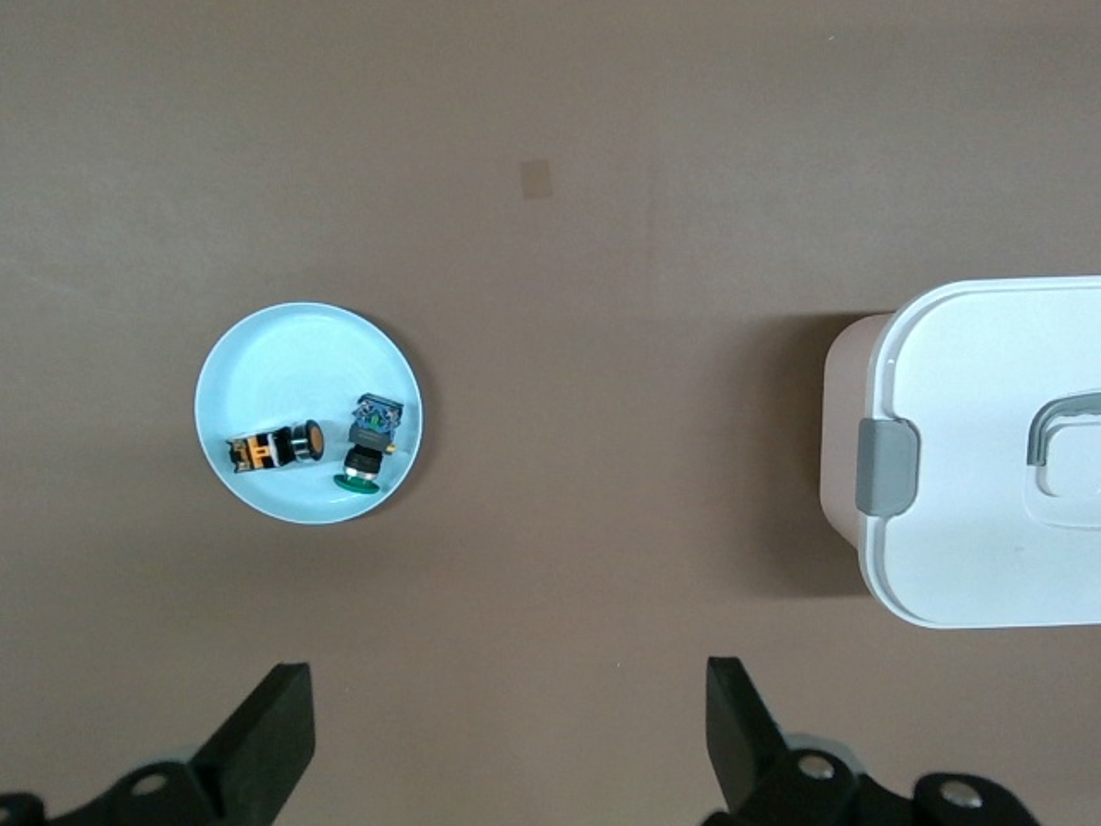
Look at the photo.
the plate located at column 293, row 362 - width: 18.3 cm
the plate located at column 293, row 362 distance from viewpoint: 55.6 cm
